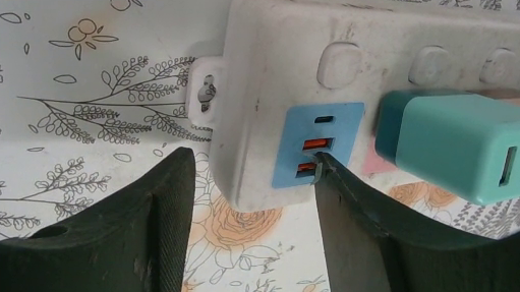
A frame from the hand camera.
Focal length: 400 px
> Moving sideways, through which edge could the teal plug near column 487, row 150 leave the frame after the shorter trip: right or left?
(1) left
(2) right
2
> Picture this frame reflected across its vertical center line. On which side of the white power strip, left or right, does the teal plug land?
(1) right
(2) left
2
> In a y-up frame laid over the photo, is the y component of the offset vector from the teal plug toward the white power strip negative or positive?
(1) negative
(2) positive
2
